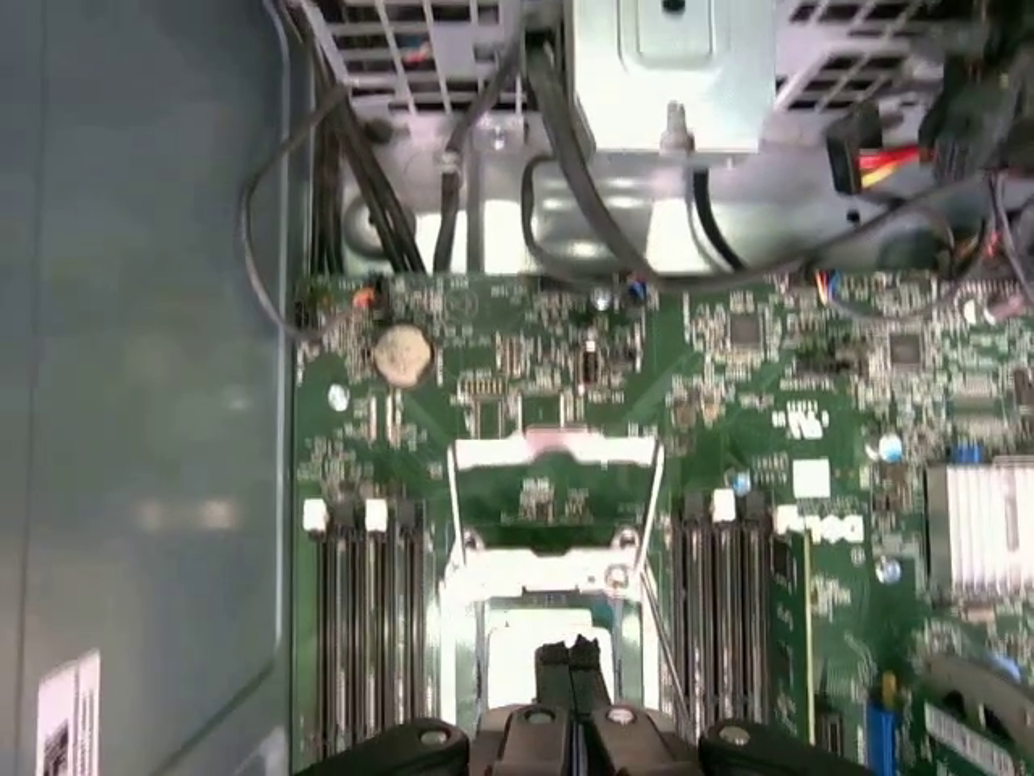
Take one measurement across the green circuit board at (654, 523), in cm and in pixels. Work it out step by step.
Real size ≈ 21.9 cm
Edge pixels: (296, 521), (927, 526)
Size in the image = √((927 − 296)² + (526 − 521)²) = 631 px
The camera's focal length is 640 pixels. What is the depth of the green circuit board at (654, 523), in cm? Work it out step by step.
Depth = focal length × real size / size in the image = 640 × 21.9 / 631 = 22.2 cm
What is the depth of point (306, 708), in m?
0.221
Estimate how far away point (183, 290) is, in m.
0.161
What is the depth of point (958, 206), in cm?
23.1
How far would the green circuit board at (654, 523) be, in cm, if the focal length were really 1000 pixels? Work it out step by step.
Depth = focal length × real size / size in the image = 1000 × 21.9 / 631 = 34.7 cm
